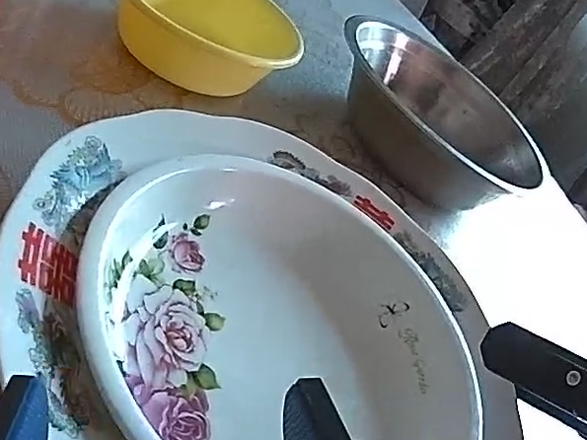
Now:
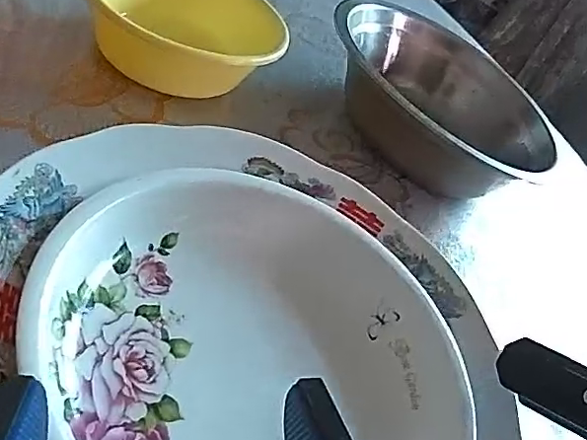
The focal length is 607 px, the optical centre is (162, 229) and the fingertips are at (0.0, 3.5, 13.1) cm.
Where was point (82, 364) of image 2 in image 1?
[127, 330]
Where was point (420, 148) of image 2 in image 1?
[420, 159]
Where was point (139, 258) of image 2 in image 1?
[175, 236]
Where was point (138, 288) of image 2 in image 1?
[174, 264]
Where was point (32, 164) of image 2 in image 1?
[82, 136]
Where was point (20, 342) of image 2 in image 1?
[79, 303]
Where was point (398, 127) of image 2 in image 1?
[400, 137]
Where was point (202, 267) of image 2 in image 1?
[234, 249]
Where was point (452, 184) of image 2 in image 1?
[445, 195]
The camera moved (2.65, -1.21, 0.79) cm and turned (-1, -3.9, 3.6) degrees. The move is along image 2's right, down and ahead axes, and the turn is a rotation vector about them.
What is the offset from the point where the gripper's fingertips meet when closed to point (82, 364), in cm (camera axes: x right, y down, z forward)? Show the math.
Same point in image 1: (127, 330)
Lens distortion: small
Corrected for the turn = (127, 330) rotated by (1, 3.9, -3.6) degrees = (174, 320)
Disparity in x = 174 - 82 = 92 px
Pixels from centre = 174 - 162 = 12 px
Depth = (focal length * move right - pixels from centre * move ahead) / disparity = (607 * 2.65 - 12 * 0.79) / 92 = (1608.55 - 9.48) / 92 = 1599.07 / 92 = 17.4 cm
Right of the camera ≈ -2.4 cm
Down from the camera ≈ 4.0 cm
From the fingertips = (right, down, depth) - fingertips = (-2.4, 4.0, 17.4) - (0.0, 3.5, 13.1) = (-2.4, 0.5, 4.3) cm
Would the fingertips close on that exact spot? no
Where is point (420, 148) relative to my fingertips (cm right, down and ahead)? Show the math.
Same point in image 1: (420, 159)
Lens distortion: large, but it mostly cancels out here
Corrected for the turn = (420, 159) rotated by (1, 3.9, -3.6) degrees = (466, 128)
Disparity in x = 466 - 420 = 46 px
Pixels from centre = 466 - 162 = 304 px
Depth = (focal length * move right - pixels from centre * move ahead) / disparity = (607 * 2.65 - 304 * 0.79) / 46 = (1608.55 - 240.16) / 46 = 1368.39 / 46 = 29.7 cm
Right of the camera ≈ 13.6 cm
Down from the camera ≈ -4.3 cm
From the fingertips = (right, down, depth) - fingertips = (13.6, -4.3, 29.7) - (0.0, 3.5, 13.1) = (13.6, -7.8, 16.6) cm
Would the fingertips close on that exact spot? no
